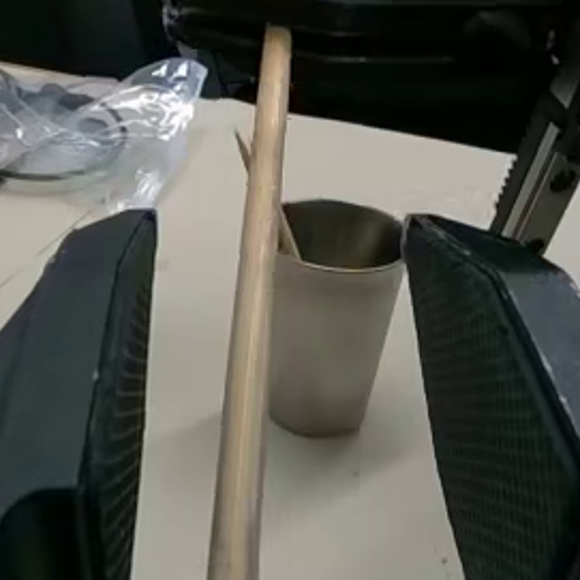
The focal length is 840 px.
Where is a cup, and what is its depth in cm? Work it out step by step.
Pixel: (332, 317)
Endpoints: (323, 436), (345, 201)
Size in pixels = √((345 - 323)² + (436 - 201)²) = 236 px
Actual size ≈ 9.6 cm
Depth = focal length · actual size / size in pixels = 840 · 9.6 / 236 = 34.2 cm
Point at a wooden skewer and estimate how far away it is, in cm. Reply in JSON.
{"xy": [245, 382], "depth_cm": 9.4}
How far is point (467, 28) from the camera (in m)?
0.144
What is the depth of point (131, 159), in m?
0.559
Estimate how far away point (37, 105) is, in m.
0.632
